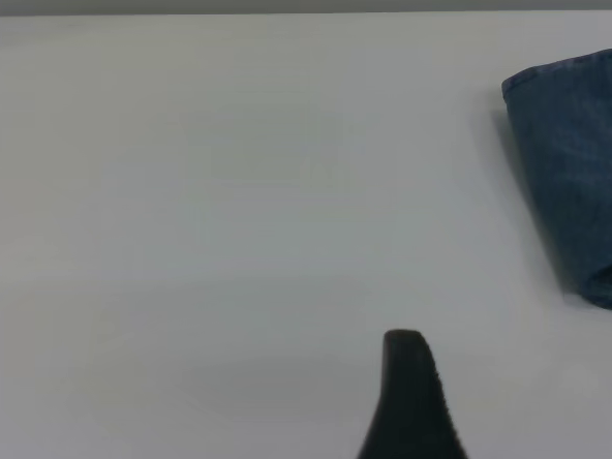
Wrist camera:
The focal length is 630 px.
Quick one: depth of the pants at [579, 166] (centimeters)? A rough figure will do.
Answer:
57 centimeters.
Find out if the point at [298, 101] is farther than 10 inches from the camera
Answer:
Yes.
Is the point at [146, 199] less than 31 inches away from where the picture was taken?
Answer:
Yes.
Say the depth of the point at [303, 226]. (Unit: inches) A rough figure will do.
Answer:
21 inches.
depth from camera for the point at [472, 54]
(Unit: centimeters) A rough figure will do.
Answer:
69 centimeters.
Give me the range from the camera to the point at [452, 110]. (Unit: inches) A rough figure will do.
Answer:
25 inches.
